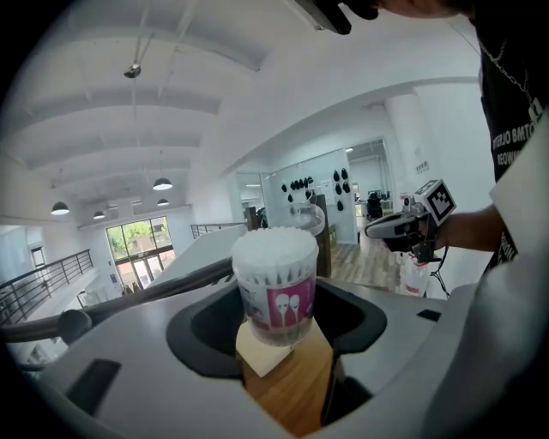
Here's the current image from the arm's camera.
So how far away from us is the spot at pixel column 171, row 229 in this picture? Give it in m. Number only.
5.11
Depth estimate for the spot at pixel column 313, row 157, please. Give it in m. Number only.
3.16
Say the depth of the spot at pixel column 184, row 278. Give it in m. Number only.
0.47
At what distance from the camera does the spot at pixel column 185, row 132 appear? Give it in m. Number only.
2.71
